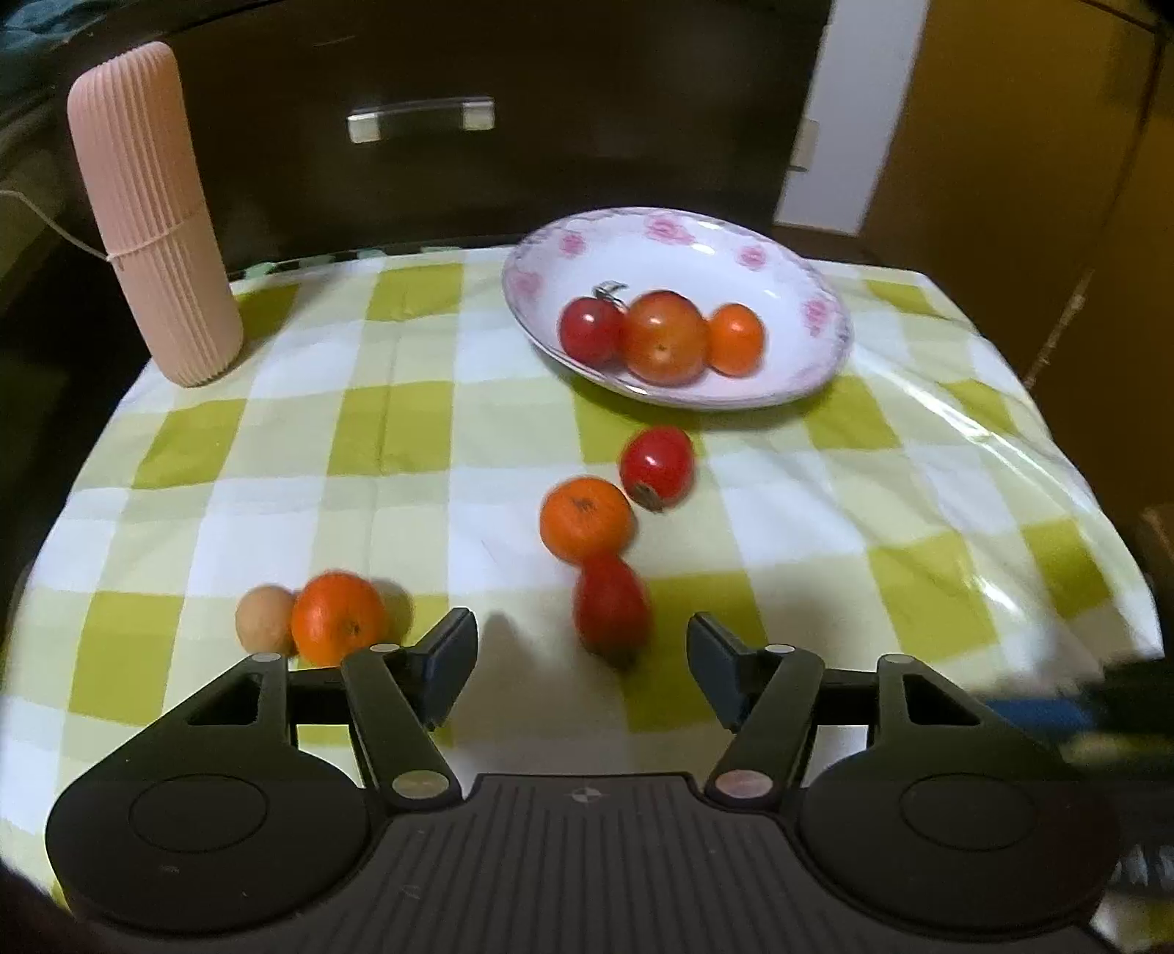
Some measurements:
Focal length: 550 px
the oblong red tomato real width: 2.6 centimeters.
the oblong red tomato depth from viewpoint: 17.2 centimeters.
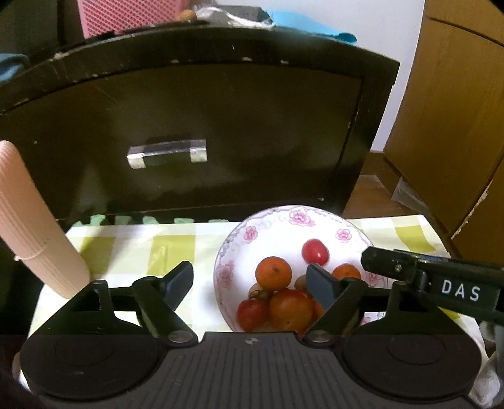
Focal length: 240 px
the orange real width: 3.4 centimeters.
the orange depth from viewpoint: 21.1 centimeters.
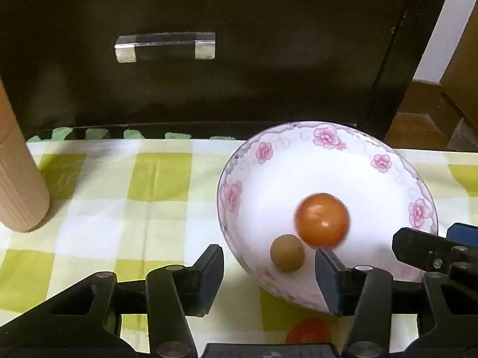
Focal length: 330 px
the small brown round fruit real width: 2.7 centimeters.
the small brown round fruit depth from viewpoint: 23.8 centimeters.
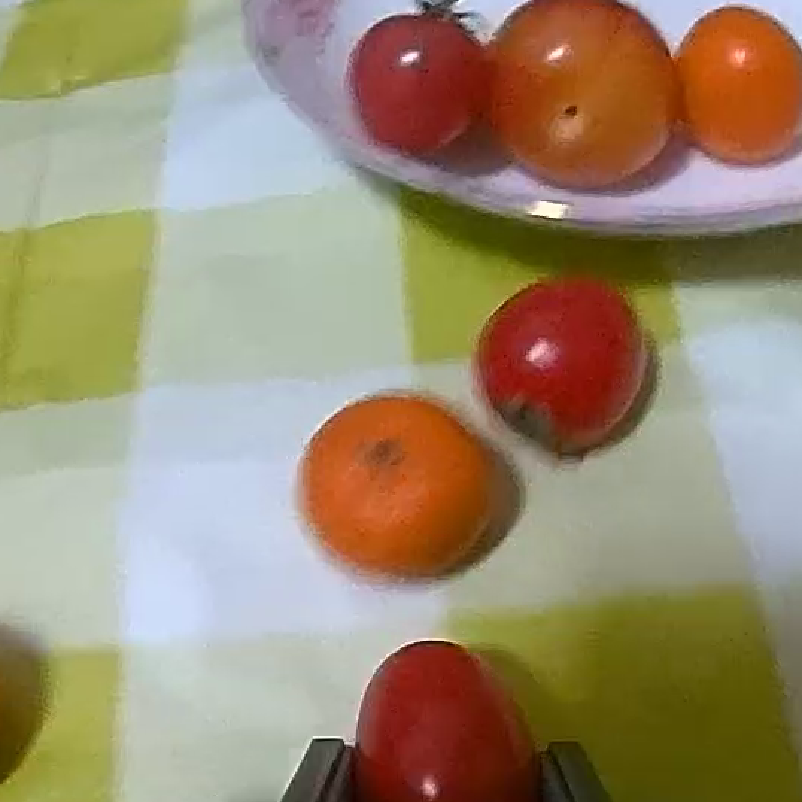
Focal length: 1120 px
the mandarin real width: 3.5 centimeters.
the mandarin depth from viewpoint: 18.0 centimeters.
